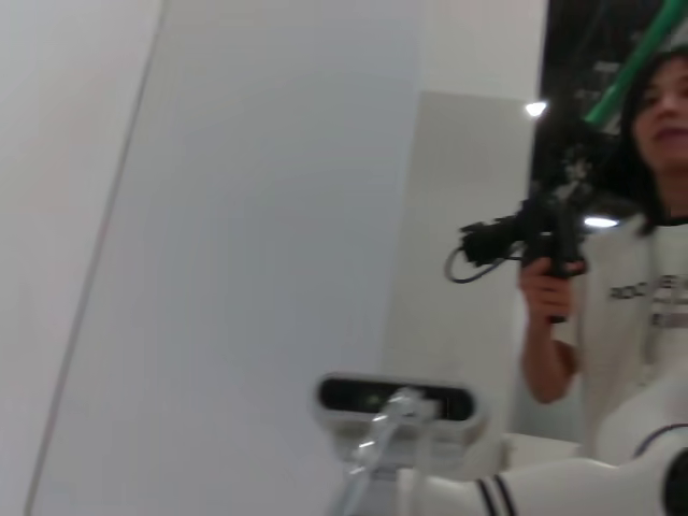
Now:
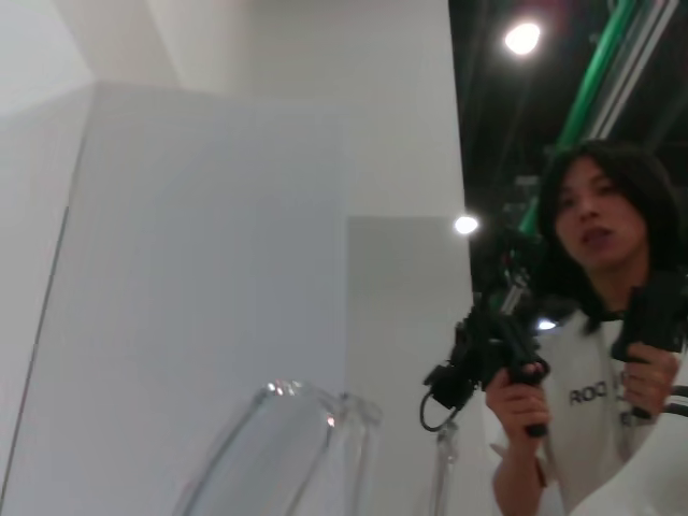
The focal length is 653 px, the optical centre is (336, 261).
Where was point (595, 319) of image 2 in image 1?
[652, 223]
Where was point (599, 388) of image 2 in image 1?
[639, 288]
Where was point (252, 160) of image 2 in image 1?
[332, 21]
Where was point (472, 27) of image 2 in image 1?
out of view
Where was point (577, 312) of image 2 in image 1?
[639, 214]
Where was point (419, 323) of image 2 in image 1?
[471, 205]
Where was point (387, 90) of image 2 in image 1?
out of view
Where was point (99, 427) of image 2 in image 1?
[171, 263]
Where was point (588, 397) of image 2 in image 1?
[627, 295]
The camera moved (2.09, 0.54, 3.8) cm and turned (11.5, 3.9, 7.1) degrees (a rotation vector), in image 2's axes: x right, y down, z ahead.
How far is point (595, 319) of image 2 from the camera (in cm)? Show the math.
Match in image 1: (652, 223)
Lens distortion: small
Without the rotation = (652, 223) rotated by (-11.5, -3.9, -7.1) degrees = (601, 318)
Disparity in x = 601 − 595 = 6 px, too small to triangulate
Depth by eye ≈ 111.8 cm
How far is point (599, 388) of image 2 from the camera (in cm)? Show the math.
Match in image 1: (639, 288)
Lens distortion: small
Without the rotation = (639, 288) rotated by (-11.5, -3.9, -7.1) degrees = (602, 384)
Disparity in y = 384 − 388 = -4 px, too small to triangulate
Depth by eye ≈ 105.1 cm
